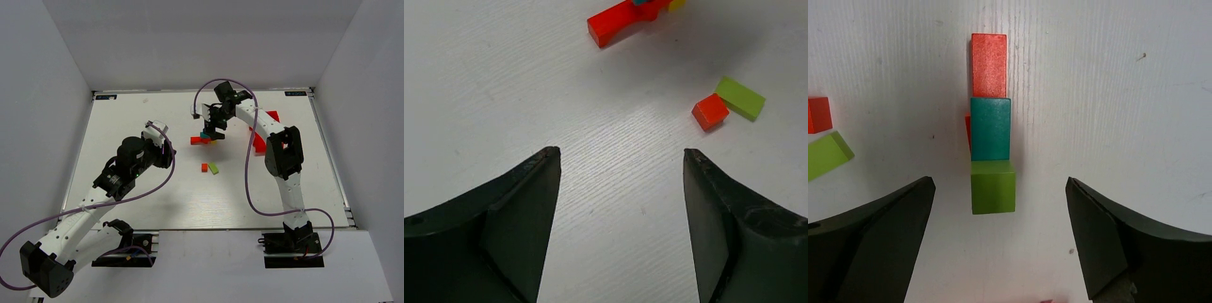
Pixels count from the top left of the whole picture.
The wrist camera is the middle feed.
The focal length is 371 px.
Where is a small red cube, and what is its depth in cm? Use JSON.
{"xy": [710, 112], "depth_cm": 36.1}
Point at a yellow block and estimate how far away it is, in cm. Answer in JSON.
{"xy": [678, 0], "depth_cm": 41.1}
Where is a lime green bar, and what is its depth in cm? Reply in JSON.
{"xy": [740, 97], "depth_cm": 38.1}
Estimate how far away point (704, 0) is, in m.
0.43
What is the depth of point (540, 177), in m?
0.12
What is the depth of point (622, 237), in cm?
34.3
